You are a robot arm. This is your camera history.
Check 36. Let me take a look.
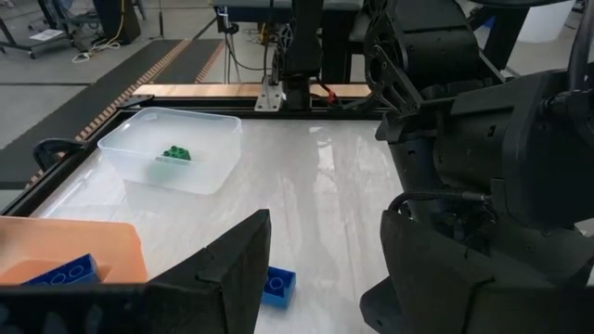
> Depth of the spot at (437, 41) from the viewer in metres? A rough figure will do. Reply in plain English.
The estimated depth of the spot at (437, 41) from the camera is 0.20 m.
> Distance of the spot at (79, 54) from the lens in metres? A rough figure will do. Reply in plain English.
Looking through the camera, the spot at (79, 54) is about 3.52 m away.
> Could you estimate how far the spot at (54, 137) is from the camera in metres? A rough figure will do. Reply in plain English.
Relative to the camera, the spot at (54, 137) sits at a depth of 2.12 m.
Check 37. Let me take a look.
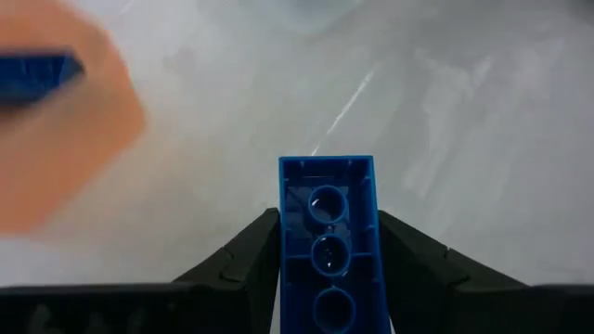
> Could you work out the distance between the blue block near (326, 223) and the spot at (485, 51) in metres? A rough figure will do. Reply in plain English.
Taking depth into account, the blue block near (326, 223) and the spot at (485, 51) are 0.25 m apart.
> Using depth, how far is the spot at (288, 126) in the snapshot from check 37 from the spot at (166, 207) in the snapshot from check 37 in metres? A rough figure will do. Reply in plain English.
From the spot at (288, 126) in the snapshot from check 37 to the spot at (166, 207) in the snapshot from check 37 it is 0.10 m.
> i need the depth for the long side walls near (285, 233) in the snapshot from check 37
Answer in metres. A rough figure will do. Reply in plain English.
Seen from the camera, the long side walls near (285, 233) in the snapshot from check 37 lies at a depth of 0.09 m.
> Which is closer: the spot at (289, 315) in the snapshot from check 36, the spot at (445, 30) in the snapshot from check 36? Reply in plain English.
The nearer to the camera, of the spot at (289, 315) in the snapshot from check 36 and the spot at (445, 30) in the snapshot from check 36, is the spot at (445, 30) in the snapshot from check 36.
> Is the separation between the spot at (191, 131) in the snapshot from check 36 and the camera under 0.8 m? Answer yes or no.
yes
